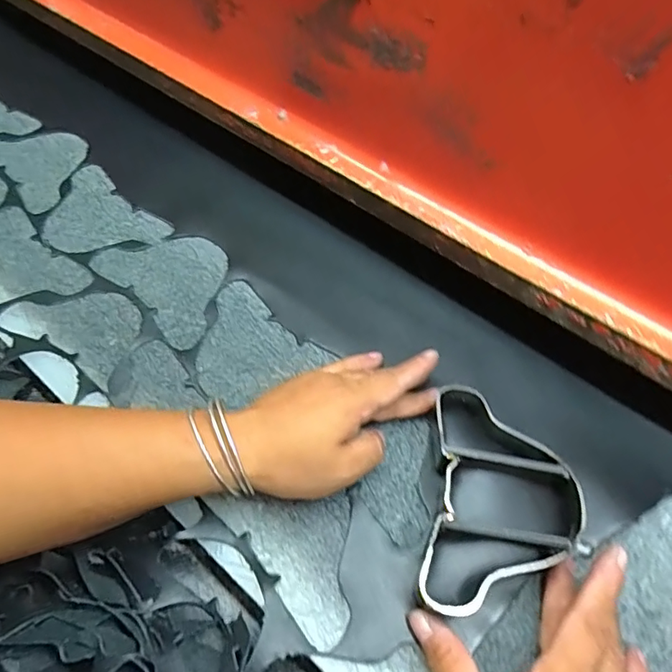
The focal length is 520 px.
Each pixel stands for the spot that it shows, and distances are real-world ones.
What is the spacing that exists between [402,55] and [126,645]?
0.397 metres

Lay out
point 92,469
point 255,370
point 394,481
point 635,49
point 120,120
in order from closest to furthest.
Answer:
point 635,49 < point 92,469 < point 394,481 < point 255,370 < point 120,120

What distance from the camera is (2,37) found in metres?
0.607

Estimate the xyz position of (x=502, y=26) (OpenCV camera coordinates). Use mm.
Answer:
(90, -166, 280)

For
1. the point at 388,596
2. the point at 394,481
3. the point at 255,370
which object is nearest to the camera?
the point at 388,596

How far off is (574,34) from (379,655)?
0.350 m

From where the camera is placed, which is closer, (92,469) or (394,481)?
(92,469)

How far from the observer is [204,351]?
0.406m

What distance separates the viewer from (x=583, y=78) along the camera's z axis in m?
0.269

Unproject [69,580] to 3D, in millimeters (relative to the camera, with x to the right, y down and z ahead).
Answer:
(-176, 161, 344)

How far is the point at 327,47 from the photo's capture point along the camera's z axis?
36.9 cm

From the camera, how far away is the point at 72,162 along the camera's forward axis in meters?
0.515

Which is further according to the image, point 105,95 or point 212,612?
point 105,95

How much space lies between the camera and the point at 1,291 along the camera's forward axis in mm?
429

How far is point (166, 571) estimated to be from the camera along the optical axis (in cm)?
35.1

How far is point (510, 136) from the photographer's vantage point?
1.054 feet

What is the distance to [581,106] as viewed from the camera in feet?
0.915

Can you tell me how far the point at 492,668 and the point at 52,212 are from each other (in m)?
0.497

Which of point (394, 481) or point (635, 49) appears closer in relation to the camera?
point (635, 49)

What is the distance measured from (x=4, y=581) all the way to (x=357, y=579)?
0.225 meters

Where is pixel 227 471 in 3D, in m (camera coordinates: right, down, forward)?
(-0.064, 0.080, 0.309)

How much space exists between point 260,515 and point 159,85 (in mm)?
405

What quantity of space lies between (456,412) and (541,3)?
9.74 inches
